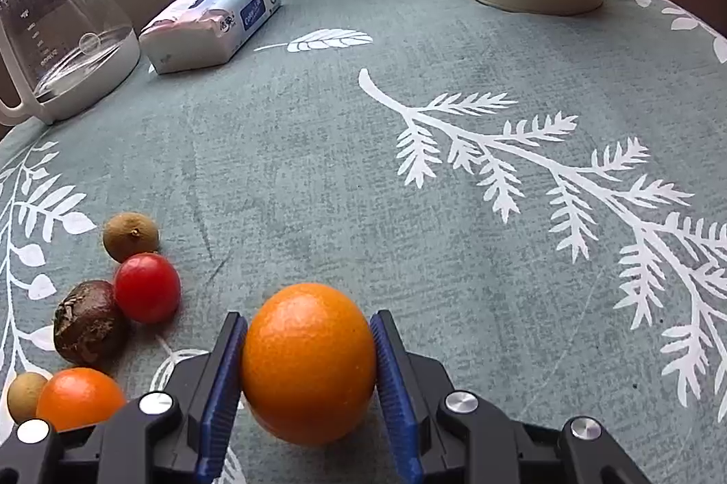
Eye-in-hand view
To find the big orange at (310,364) in the image after spotting the red tomato at (146,281), should I look right or left?
Answer: Right.
Shove the big orange at (310,364) away from the red tomato at (146,281): does it go left or right in this picture?
Answer: Right.
To get the big orange at (310,364) sharp after focusing on the red tomato at (146,281), would the focus have to move closer in?
Answer: Yes.
